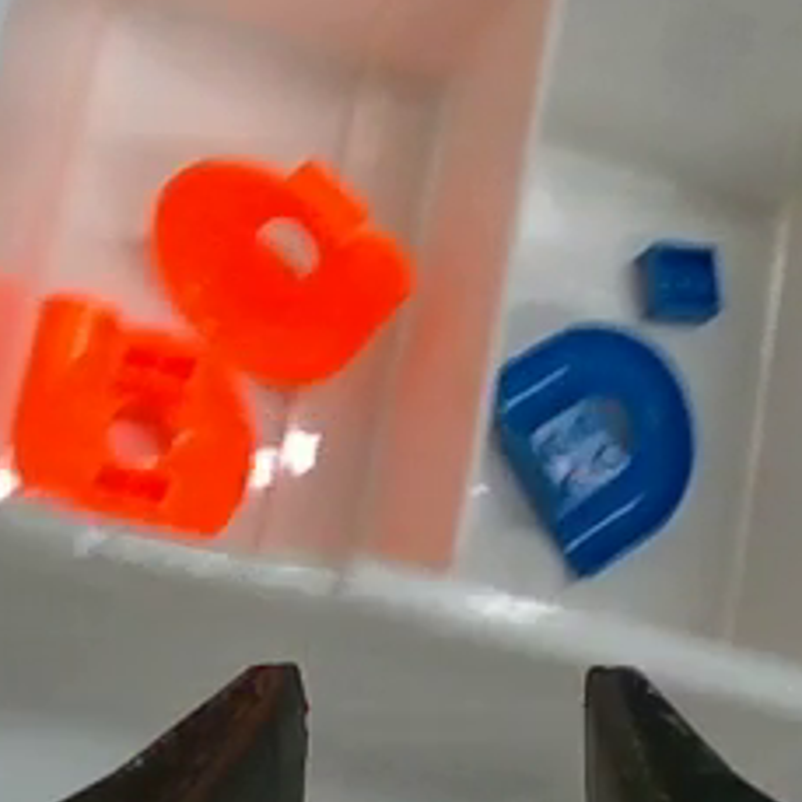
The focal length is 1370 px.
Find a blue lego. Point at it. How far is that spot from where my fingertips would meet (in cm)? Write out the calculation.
Where the fingertips would meet: pixel (462, 695), depth ≈ 14.9 cm
Blue lego: pixel (590, 411), depth ≈ 28.4 cm
Forward = object depth - fingertip depth = 28.4 - 14.9 = 13.5 cm
Right of the fingertips ≈ 2.1 cm
Down from the fingertips ≈ -4.4 cm
Total distance = √(forward² + right² + down²) = √(13.5² + 2.1² + (-4.4)²) = 14.4 cm
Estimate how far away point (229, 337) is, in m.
0.27
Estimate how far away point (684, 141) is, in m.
0.31
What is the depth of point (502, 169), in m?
0.24
